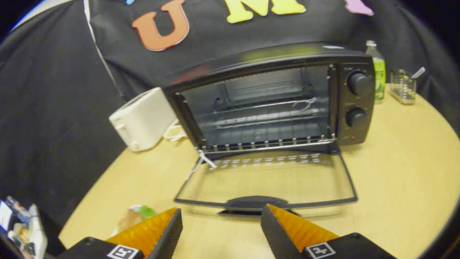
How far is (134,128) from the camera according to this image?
44.4cm

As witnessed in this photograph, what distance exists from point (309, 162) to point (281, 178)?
62mm

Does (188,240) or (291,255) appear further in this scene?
(188,240)

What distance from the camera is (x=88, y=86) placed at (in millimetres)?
669

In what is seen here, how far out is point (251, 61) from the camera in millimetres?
241

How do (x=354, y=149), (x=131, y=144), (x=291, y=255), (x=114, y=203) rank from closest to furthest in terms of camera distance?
(x=291, y=255) < (x=354, y=149) < (x=114, y=203) < (x=131, y=144)

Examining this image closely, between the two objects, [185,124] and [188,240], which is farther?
[185,124]

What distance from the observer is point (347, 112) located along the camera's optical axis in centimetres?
22.0

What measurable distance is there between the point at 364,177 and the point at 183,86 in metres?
0.339

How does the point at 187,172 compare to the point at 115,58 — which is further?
the point at 115,58

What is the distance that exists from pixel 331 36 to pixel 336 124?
22.15 inches

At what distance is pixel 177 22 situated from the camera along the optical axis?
2.048 feet

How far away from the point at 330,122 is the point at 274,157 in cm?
12.5

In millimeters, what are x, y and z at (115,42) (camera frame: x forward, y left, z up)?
(680, 618, 583)

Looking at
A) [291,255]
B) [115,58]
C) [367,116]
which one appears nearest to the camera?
[291,255]

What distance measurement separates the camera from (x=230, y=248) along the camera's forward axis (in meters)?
0.172

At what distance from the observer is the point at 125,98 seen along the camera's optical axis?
88.0 cm

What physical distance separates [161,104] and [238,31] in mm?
460

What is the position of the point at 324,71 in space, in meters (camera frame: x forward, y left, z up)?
(0.201, -0.131, 0.095)

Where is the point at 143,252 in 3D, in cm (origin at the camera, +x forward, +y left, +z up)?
(6.2, 4.8, -7.6)

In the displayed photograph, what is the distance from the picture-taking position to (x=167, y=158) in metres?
0.419

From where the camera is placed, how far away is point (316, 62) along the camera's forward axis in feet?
0.620

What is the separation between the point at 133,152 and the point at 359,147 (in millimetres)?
639
